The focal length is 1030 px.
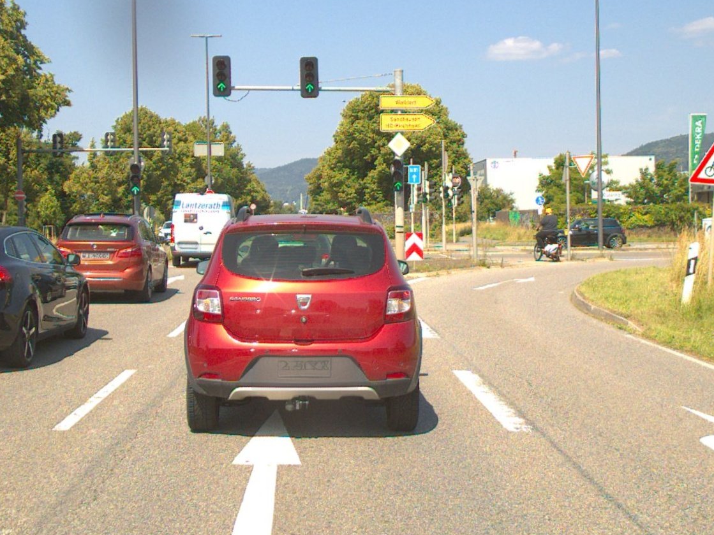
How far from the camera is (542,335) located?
13869mm

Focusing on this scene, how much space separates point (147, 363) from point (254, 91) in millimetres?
26890

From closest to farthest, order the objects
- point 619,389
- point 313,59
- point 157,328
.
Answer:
point 619,389
point 157,328
point 313,59

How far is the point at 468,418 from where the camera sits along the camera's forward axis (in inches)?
318

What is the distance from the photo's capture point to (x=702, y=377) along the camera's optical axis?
10.2m

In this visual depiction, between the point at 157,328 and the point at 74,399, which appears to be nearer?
the point at 74,399

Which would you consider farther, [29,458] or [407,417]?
[407,417]

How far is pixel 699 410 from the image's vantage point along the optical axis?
850 centimetres

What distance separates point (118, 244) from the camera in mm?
18244

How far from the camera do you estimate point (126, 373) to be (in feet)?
33.9

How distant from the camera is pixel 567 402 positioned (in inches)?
351

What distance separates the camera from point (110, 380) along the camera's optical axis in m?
9.70

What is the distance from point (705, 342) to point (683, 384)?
2953mm

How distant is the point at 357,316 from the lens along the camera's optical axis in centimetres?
712

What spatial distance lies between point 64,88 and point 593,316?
45424 mm

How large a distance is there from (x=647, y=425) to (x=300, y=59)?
1194 inches

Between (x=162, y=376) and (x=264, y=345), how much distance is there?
11.3 feet

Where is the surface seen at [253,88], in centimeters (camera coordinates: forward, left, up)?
(3699, 374, 619)

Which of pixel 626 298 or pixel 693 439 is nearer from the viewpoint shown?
pixel 693 439

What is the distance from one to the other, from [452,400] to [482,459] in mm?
2121

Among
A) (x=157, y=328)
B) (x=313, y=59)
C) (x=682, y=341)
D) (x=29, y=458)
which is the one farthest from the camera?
(x=313, y=59)

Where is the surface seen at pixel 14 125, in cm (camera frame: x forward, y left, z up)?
(5700, 1915, 758)

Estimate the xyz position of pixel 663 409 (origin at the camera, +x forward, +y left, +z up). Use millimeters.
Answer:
(8524, -2495, -1105)
